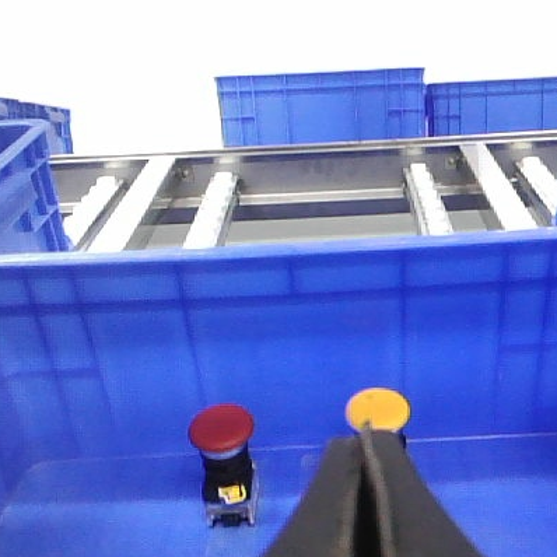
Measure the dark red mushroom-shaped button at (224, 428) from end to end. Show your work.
Actual size ≈ 3.8 cm
Edge pixels: (189, 428), (252, 428)
Size in pixels = 252 - 189 = 63 px
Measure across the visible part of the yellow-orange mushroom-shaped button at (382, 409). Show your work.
Actual size ≈ 3.8 cm
Edge pixels: (346, 409), (409, 409)
Size in pixels = 409 - 346 = 63 px
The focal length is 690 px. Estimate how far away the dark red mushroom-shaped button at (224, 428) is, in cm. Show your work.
Depth = focal length × actual size / size in pixels = 690 × 3.8 / 63 = 41.6 cm
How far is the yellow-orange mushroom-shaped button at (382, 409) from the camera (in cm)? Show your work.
Depth = focal length × actual size / size in pixels = 690 × 3.8 / 63 = 41.6 cm
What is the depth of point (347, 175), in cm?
110.2
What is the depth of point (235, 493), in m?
0.422
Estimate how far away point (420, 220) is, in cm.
91.0
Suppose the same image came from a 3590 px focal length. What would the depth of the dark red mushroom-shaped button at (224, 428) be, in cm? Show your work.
Depth = focal length × actual size / size in pixels = 3590 × 3.8 / 63 = 216.5 cm
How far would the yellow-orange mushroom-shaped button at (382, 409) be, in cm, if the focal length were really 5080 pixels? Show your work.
Depth = focal length × actual size / size in pixels = 5080 × 3.8 / 63 = 306.4 cm
